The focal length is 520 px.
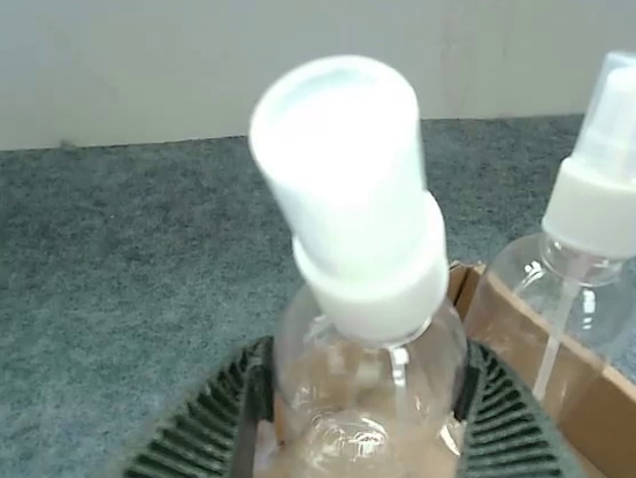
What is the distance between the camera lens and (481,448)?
0.088 meters

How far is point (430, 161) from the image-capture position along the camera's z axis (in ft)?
1.019

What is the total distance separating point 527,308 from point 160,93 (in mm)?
240

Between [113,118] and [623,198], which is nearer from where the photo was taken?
[623,198]

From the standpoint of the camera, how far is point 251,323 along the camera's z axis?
0.755 ft

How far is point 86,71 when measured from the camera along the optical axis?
28.4 centimetres

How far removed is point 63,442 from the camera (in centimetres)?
19.3

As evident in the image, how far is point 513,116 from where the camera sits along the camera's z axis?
1.130 feet

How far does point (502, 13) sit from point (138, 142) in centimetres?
22.3

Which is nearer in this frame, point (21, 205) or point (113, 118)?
point (21, 205)

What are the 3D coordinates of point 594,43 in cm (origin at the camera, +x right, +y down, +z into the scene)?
(17.0, -12.0, 31.6)

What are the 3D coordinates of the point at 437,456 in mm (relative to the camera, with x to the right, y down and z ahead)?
(44, 81, 189)

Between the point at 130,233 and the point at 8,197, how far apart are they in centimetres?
7.2

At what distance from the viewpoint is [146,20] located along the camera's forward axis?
0.884ft

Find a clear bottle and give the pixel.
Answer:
[358,437]

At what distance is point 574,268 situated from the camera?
121 millimetres

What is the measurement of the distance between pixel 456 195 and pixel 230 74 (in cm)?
14.4

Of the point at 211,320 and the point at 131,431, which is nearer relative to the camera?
the point at 131,431
